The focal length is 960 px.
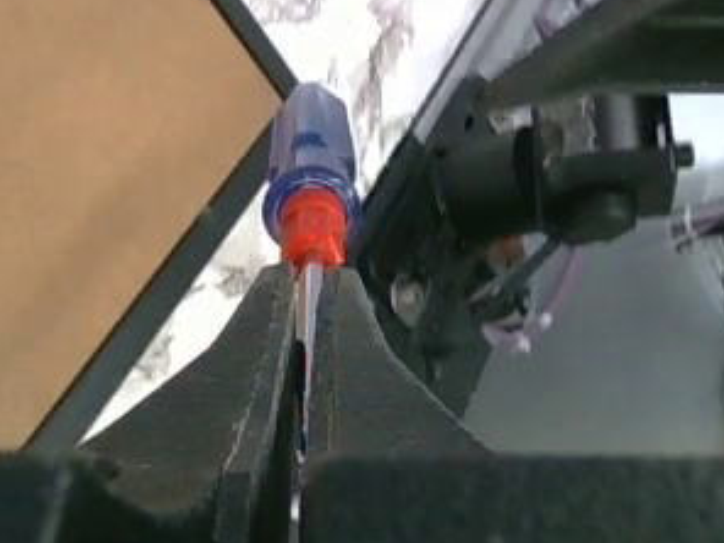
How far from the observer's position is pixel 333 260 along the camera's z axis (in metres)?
0.183

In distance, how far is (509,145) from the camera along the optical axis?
1.744 ft

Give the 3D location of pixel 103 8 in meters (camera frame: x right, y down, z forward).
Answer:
(-0.108, -0.110, 0.391)

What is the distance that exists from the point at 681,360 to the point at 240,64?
527 mm

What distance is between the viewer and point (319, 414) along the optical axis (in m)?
0.091

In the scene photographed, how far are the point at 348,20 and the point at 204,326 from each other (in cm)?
21.6

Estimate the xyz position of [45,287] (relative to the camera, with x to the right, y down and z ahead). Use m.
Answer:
(-0.115, 0.005, 0.351)

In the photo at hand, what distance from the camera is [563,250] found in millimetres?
687

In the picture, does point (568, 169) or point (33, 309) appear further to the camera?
point (568, 169)

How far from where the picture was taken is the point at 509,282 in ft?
1.918

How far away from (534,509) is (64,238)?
347 mm

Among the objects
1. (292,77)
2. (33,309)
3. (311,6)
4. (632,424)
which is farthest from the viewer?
(632,424)

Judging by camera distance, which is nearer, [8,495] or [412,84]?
[8,495]

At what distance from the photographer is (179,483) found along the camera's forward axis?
72 mm

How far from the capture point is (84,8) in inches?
15.07

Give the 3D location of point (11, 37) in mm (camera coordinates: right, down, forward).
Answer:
(-133, -88, 354)

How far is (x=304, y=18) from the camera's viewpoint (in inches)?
20.19

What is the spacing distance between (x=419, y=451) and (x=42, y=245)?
297mm

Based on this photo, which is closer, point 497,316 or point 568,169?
point 568,169

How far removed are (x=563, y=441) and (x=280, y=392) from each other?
56.4cm

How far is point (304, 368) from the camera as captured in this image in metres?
0.126

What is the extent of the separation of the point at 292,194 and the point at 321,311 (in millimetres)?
77

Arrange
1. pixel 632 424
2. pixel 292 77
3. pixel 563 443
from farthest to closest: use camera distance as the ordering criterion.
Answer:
pixel 632 424 → pixel 563 443 → pixel 292 77
